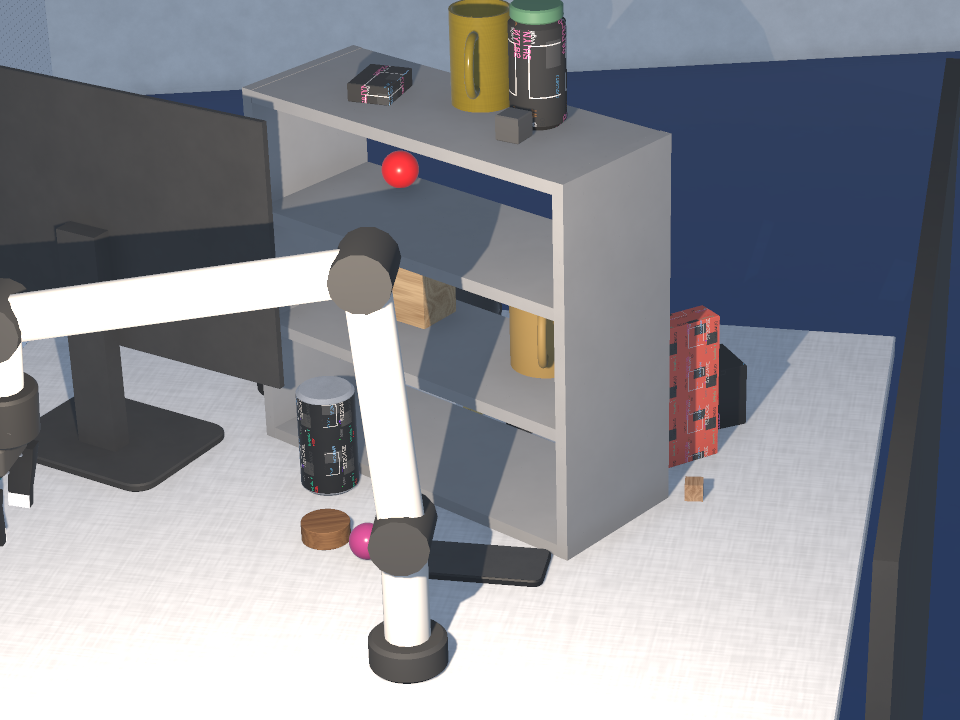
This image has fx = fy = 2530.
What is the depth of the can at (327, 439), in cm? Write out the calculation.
Actual size ~ 13.5 cm
Opposite edges: (324, 376), (331, 495)
Size in pixels = sqrt((331 - 324)**2 + (495 - 376)**2) = 119 px
Depth = focal length * actual size / size in pixels = 2530 * 13.5 / 119 = 287.0 cm
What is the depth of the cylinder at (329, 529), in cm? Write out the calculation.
Actual size ~ 5.3 cm
Opposite edges: (301, 529), (350, 529)
Size in pixels = 350 - 301 = 49 px
Depth = focal length * actual size / size in pixels = 2530 * 5.3 / 49 = 273.7 cm
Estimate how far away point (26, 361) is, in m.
3.168
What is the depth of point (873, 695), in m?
2.032
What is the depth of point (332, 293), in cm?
231.6
